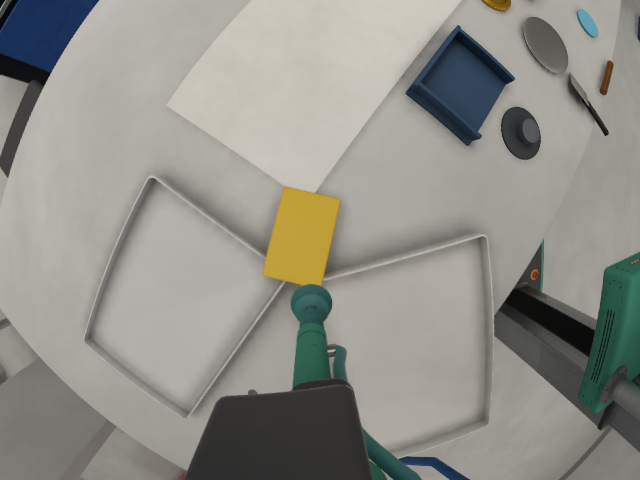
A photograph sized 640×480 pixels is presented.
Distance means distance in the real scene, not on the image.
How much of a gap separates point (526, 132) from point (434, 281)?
32.0 cm

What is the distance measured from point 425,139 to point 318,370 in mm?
423

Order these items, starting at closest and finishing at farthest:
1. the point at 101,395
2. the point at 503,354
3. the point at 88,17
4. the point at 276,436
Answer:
the point at 276,436
the point at 88,17
the point at 101,395
the point at 503,354

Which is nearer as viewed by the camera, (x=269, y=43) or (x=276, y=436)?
(x=276, y=436)

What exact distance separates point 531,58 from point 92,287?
1.015m

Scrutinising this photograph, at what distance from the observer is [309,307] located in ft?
0.663

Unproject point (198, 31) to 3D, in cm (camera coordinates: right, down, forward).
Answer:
(-21.5, -36.9, 39.5)

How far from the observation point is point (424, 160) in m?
0.443

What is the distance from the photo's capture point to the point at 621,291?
0.317 metres

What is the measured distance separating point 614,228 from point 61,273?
8.937ft

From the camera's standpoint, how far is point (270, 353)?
48.9 centimetres

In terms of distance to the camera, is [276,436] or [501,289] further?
[501,289]

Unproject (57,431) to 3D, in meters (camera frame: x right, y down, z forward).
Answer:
(-1.159, 0.846, 0.713)

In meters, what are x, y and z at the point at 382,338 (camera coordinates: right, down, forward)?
(0.109, 0.172, 0.485)

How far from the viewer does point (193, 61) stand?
405mm

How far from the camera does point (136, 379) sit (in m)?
0.480

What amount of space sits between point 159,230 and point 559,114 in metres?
0.814

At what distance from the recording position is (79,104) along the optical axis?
0.403 meters

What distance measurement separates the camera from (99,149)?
1.383ft

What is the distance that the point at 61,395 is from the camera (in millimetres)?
878

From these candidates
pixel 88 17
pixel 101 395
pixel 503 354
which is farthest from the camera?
pixel 503 354

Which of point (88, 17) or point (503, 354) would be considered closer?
point (88, 17)

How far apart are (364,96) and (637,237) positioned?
8.423 ft
